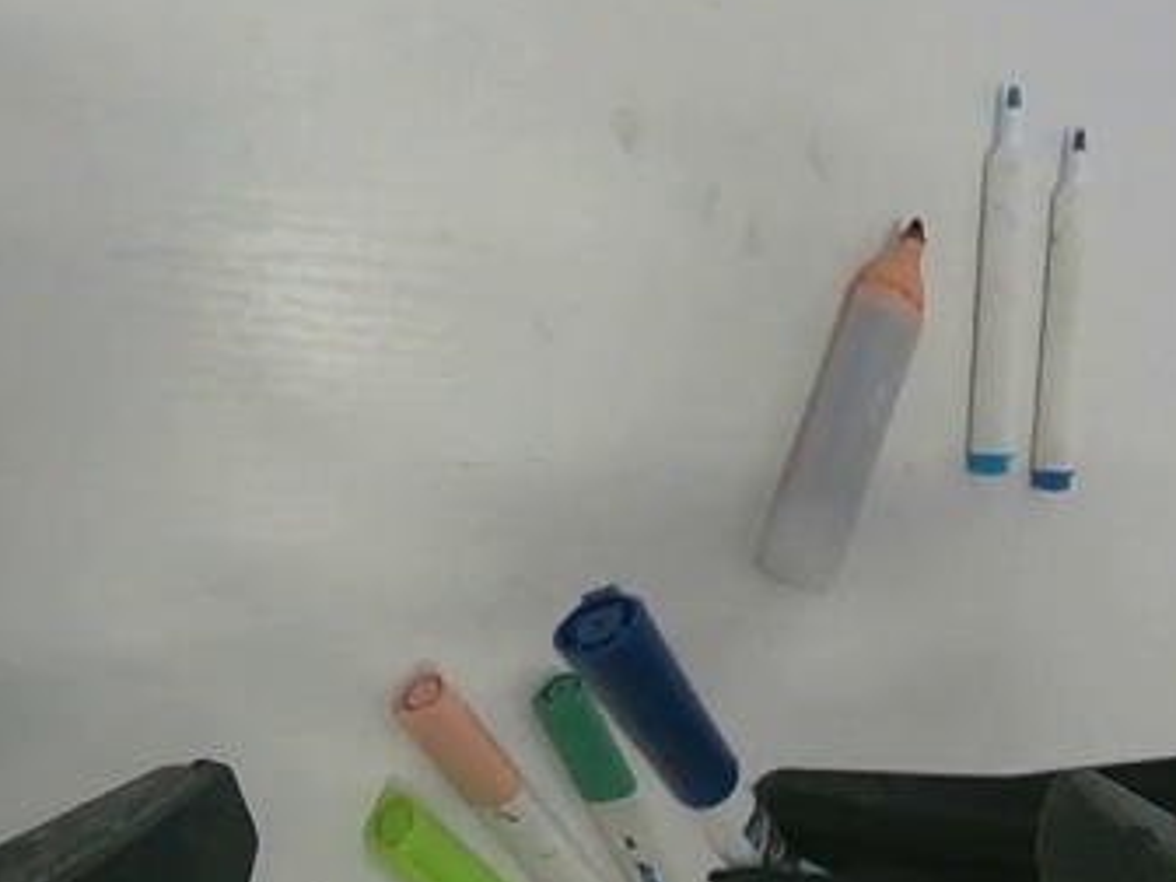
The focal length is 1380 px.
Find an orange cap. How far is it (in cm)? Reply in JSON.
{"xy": [435, 715], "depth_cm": 26.9}
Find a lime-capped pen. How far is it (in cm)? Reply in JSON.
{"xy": [411, 841], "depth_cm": 26.8}
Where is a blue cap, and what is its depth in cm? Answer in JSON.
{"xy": [607, 638], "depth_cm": 16.9}
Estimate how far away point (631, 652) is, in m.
0.171
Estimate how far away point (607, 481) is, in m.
0.303
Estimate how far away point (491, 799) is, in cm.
28.3
